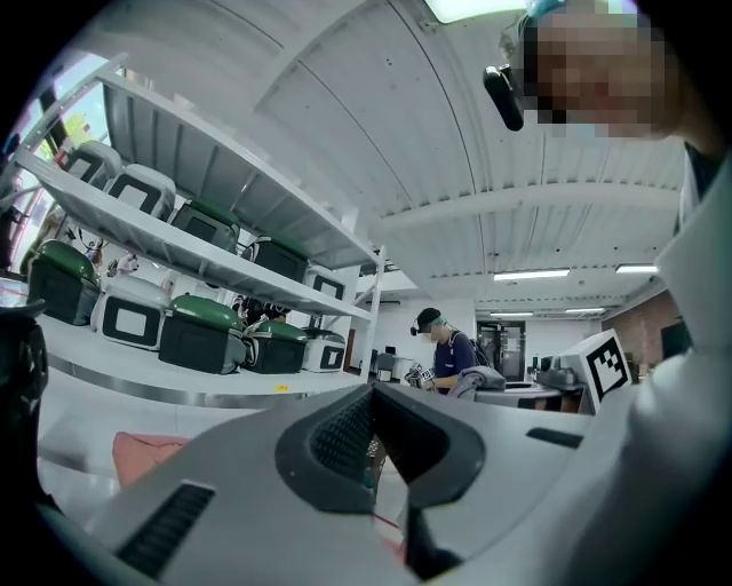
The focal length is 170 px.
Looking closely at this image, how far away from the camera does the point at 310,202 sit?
76.4cm

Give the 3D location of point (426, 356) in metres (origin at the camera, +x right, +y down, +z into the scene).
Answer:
(1.454, 1.556, 4.092)

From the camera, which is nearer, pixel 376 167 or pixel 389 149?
pixel 389 149

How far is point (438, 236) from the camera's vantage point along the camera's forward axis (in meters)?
2.330

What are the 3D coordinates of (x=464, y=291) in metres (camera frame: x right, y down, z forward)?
(2.298, -0.085, 3.795)

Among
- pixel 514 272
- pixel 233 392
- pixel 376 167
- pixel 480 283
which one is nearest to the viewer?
pixel 233 392

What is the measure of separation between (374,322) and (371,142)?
156.0 centimetres

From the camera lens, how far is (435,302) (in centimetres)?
435.4

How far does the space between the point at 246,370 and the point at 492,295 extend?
16.035 feet

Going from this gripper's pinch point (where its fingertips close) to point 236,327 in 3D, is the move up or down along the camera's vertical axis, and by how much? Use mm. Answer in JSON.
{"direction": "down", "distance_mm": 70}

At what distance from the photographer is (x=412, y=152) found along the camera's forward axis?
1.285 meters

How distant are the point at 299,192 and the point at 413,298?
4.238m

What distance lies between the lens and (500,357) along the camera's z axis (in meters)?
4.359

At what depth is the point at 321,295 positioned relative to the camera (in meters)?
0.809

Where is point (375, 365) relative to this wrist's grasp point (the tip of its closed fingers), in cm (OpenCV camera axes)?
(20.0, 192.8, 450.3)

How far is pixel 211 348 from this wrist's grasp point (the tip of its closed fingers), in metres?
0.679

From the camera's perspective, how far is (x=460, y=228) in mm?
2067

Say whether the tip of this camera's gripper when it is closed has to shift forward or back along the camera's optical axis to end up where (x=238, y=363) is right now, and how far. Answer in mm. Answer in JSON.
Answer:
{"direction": "forward", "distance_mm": 459}

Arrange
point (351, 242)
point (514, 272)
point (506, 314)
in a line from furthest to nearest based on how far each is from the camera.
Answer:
point (506, 314) → point (514, 272) → point (351, 242)

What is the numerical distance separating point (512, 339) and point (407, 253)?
4.539m

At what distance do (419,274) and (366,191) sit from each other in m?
1.976

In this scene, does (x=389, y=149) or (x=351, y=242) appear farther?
(x=389, y=149)

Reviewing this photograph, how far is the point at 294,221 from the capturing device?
0.933 meters

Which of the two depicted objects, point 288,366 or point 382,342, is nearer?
point 288,366

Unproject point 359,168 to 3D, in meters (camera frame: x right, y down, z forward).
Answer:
(-0.088, -1.299, 1.545)

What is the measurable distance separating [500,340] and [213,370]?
6.220 metres

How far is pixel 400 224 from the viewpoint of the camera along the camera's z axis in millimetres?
2011
